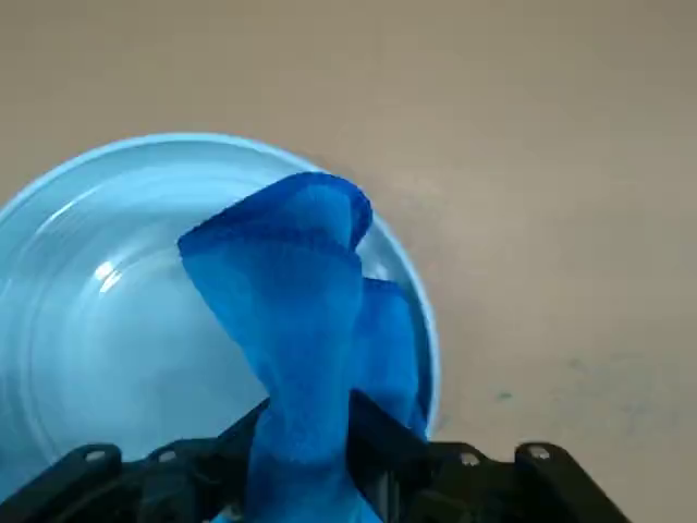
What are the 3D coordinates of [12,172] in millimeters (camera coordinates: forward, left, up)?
(182, 148, 41)

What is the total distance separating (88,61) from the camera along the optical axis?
0.597 feet

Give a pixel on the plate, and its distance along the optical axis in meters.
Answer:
(110, 328), 0.187 meters

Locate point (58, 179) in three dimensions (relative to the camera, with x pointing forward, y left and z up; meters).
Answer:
(0.158, 0.111, 0.033)

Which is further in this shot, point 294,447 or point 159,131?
point 159,131

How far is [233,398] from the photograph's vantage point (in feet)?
0.634

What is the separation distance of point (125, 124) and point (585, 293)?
23.0cm

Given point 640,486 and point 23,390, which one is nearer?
point 23,390

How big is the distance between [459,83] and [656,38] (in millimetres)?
100

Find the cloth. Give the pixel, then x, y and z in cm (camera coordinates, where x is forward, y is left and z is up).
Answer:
[302,316], at (11.2, 1.3, -1.3)

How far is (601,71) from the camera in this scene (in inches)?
7.93

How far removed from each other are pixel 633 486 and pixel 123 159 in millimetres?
287

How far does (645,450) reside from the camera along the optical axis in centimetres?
21.6

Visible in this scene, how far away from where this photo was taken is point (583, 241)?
0.206 m

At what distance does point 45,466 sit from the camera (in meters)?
0.181

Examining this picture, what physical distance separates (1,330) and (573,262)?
0.258 m

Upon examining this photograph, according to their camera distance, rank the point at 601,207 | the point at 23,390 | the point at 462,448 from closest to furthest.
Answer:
the point at 462,448
the point at 23,390
the point at 601,207

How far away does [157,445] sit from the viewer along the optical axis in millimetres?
191

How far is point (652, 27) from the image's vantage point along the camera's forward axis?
202 millimetres
